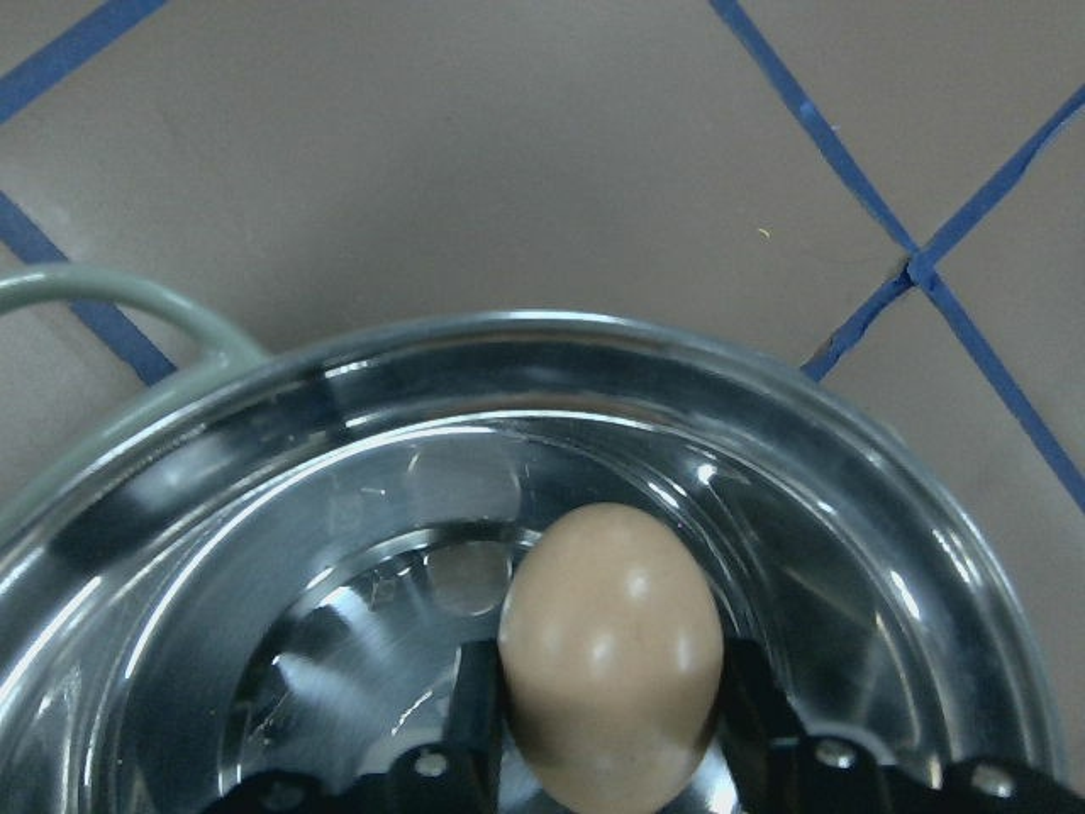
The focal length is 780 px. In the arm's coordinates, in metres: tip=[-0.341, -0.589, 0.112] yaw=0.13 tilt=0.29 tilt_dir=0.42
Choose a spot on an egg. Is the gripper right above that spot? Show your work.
Egg: at (612, 635)
Spot straight below the gripper: (607, 691)
Offset right in the picture ≈ -0.006 m
Offset up in the picture ≈ 0.017 m
Picture right, in the arm's axes = (cos(yaw), sin(yaw)) = (cos(0.13), sin(0.13)) = (0.992, 0.130)
Picture up, in the arm's axes = (-sin(yaw), cos(yaw)) = (-0.130, 0.992)
Move = offset right × picture right + offset up × picture up = -0.006 × (0.992, 0.130) + 0.017 × (-0.130, 0.992) = (-0.008, 0.016) m
Goal = tip + move = (-0.341, -0.589) + (-0.008, 0.016) = (-0.349, -0.573) m
Length of the move = √((-0.008)² + 0.016²) = 0.018 m
Lined up (within 0.02 m)? 0.018 < 0.02, so yes
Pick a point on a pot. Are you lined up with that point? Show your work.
Pot: at (246, 580)
Spot straight below the gripper: (607, 691)
Offset right in the picture ≈ -0.075 m
Offset up in the picture ≈ 0.015 m
Picture right, in the arm's axes = (cos(yaw), sin(yaw)) = (cos(0.13), sin(0.13)) = (0.992, 0.130)
Picture up, in the arm's axes = (-sin(yaw), cos(yaw)) = (-0.130, 0.992)
Move = offset right × picture right + offset up × picture up = -0.075 × (0.992, 0.130) + 0.015 × (-0.130, 0.992) = (-0.076, 0.005) m
Goal = tip + move = (-0.341, -0.589) + (-0.076, 0.005) = (-0.417, -0.584) m
Length of the move = √((-0.076)² + 0.005²) = 0.076 m
Lined up (within 0.02 m)? 0.076 ≥ 0.02, so no
